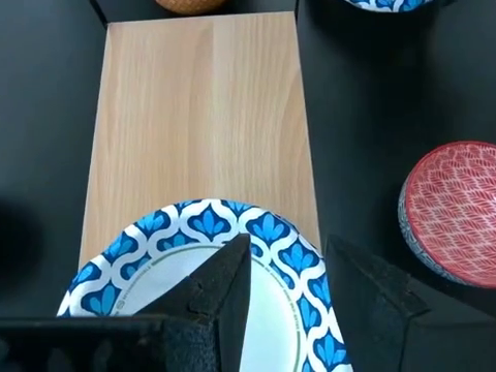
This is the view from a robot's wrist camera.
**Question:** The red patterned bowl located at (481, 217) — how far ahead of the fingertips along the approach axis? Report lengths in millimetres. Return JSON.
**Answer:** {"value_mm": 183}

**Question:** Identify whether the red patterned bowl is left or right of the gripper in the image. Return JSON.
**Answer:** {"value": "right"}

